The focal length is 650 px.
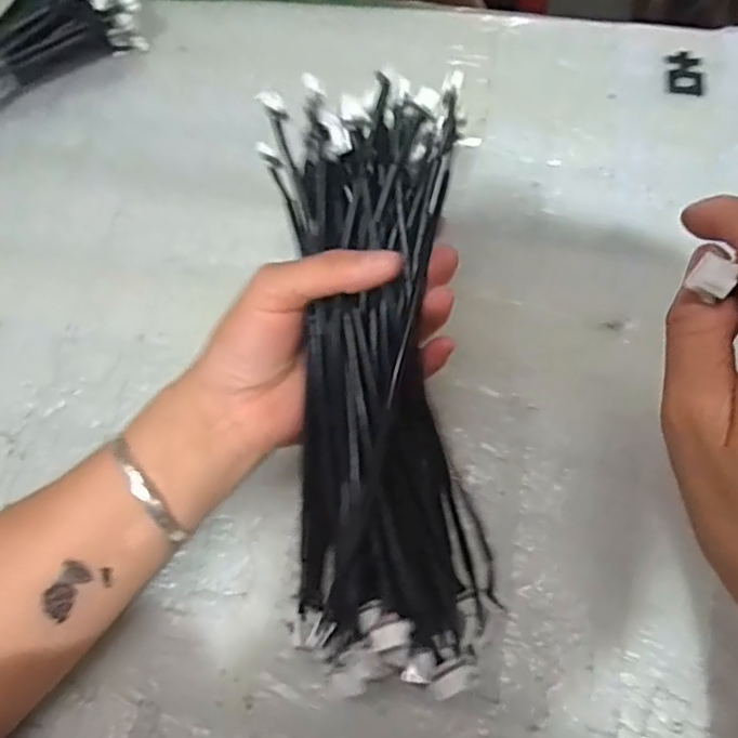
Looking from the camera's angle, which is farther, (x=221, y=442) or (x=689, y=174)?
(x=689, y=174)

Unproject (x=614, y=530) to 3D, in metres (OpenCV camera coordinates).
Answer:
(0.126, 0.083, 0.335)

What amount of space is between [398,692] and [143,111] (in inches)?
15.67

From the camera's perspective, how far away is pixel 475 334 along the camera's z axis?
384 mm

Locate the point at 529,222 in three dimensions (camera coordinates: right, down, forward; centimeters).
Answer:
(10.2, -9.4, 41.7)

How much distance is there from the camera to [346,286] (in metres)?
0.272

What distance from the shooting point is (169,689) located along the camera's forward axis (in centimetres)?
31.1

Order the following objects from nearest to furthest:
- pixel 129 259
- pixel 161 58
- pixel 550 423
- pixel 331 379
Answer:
pixel 331 379
pixel 550 423
pixel 129 259
pixel 161 58

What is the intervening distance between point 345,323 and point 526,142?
0.230 meters

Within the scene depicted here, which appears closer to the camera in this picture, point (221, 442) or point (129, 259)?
point (221, 442)

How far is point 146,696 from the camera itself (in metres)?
0.311

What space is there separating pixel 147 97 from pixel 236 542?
0.316 m

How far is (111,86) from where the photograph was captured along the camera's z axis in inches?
18.41

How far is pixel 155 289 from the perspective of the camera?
39.6 centimetres

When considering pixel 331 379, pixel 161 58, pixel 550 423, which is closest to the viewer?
pixel 331 379

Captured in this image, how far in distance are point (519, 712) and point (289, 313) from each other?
21.3 cm

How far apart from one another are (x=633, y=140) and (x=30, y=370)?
0.408m

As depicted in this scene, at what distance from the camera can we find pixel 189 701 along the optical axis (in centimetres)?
30.8

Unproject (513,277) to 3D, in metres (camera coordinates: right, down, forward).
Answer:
(0.089, -0.056, 0.402)

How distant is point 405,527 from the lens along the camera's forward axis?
27.3cm

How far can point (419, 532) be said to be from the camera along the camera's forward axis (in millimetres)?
275

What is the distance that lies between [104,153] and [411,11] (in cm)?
25.4

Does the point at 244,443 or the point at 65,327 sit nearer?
the point at 244,443
